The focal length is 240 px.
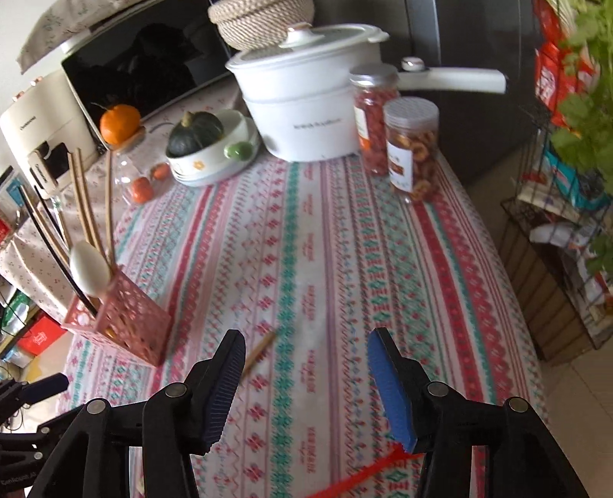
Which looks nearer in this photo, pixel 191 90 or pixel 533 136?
pixel 191 90

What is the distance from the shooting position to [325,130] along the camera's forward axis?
357mm

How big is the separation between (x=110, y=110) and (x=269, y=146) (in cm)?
31.6

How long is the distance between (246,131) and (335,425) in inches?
16.98

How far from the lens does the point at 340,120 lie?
347mm

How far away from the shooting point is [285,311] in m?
0.28

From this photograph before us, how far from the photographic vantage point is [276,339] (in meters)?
0.26

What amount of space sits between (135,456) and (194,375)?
10.06 inches

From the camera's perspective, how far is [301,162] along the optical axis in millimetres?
431

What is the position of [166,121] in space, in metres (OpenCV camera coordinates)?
(-0.338, -0.326, 0.552)

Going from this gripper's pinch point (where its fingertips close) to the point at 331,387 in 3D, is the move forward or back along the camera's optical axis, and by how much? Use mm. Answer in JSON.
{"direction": "forward", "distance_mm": 91}

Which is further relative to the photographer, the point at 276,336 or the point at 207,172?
the point at 207,172

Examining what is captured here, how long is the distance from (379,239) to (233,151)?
9.61 inches

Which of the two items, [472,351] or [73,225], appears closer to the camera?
[472,351]

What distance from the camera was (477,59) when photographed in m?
0.43

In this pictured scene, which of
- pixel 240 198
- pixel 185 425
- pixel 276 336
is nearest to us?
pixel 185 425

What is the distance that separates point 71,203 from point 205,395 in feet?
2.46

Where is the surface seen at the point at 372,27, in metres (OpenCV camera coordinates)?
(0.101, -0.359, 0.319)

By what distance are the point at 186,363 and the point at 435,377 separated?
24.5 cm

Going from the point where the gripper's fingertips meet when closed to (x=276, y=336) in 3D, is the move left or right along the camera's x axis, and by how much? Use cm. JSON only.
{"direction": "left", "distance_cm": 3.2}

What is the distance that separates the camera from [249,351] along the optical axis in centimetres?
25.8

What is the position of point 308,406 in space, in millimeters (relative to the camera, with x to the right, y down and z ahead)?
(0, 127, 214)

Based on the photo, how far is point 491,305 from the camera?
0.22 meters

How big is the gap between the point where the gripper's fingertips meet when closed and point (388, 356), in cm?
4.6

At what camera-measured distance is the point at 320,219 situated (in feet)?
1.13

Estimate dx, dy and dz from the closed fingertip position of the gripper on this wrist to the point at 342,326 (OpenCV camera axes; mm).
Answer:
(31, 28, 125)

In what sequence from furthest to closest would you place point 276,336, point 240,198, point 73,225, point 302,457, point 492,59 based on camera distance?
point 73,225 → point 492,59 → point 240,198 → point 276,336 → point 302,457
